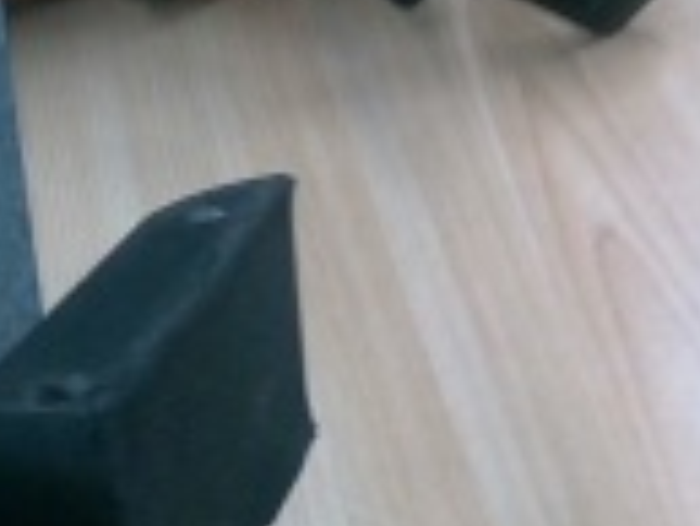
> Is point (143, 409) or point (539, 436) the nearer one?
point (143, 409)
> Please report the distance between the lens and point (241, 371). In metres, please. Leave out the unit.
0.089
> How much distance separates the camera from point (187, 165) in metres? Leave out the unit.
0.310
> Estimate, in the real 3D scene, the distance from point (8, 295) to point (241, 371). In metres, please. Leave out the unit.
1.114
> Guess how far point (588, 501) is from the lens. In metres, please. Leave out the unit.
0.232
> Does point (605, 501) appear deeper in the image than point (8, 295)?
no
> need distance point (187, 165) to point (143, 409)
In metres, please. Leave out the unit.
0.239
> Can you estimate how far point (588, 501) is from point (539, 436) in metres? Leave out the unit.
0.018
